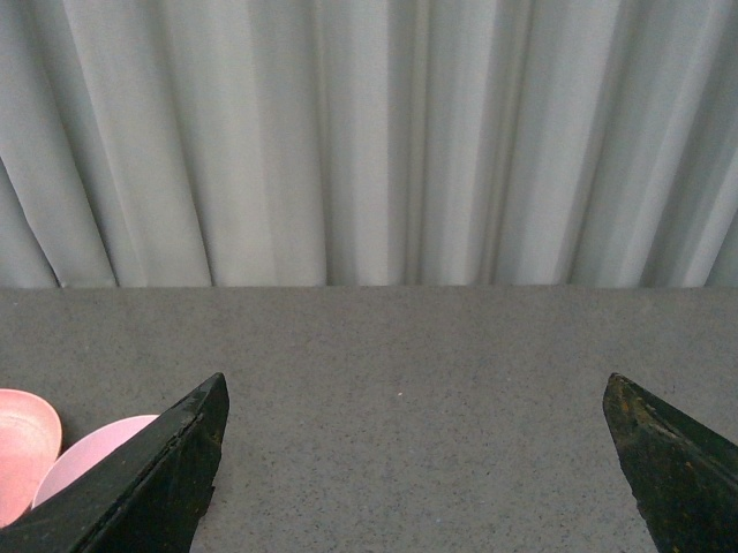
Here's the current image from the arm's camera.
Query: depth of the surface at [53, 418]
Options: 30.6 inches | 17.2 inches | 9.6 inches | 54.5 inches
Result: 17.2 inches
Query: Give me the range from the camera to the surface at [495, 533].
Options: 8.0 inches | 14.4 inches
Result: 14.4 inches
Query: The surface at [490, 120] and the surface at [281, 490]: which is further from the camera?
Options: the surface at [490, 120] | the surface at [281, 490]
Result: the surface at [490, 120]
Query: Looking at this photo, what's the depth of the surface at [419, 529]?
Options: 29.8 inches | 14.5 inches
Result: 14.5 inches
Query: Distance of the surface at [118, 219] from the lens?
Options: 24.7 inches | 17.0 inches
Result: 24.7 inches
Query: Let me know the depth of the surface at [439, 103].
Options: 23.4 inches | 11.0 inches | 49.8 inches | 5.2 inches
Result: 23.4 inches
